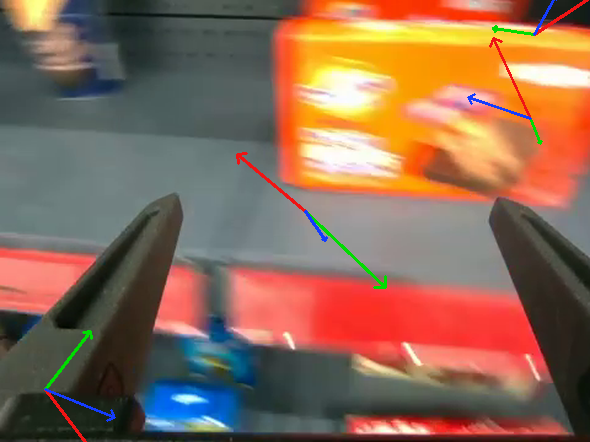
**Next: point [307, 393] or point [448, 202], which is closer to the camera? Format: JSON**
{"value": "point [448, 202]"}

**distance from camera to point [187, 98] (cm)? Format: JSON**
{"value_cm": 41.7}

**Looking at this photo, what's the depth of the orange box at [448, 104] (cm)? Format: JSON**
{"value_cm": 24.8}

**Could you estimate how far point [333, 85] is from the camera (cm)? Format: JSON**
{"value_cm": 24.4}

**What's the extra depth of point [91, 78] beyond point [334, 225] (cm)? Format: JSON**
{"value_cm": 14.8}

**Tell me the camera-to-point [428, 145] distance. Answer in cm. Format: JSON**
{"value_cm": 26.6}

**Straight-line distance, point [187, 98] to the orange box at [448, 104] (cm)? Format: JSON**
{"value_cm": 27.0}

